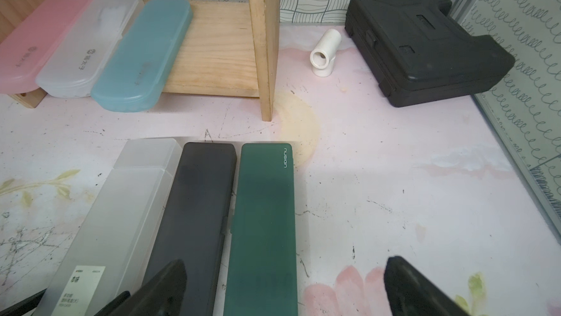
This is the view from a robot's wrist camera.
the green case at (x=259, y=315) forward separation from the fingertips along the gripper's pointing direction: 1.9 inches
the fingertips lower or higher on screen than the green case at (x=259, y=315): higher
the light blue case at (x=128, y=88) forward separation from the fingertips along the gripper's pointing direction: 7.7 inches
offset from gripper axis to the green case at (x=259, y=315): left: 0.9 inches, then down: 5.0 inches
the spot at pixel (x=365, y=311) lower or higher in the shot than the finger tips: lower
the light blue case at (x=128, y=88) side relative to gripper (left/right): left
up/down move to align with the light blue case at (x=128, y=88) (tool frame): up: 1.3 inches
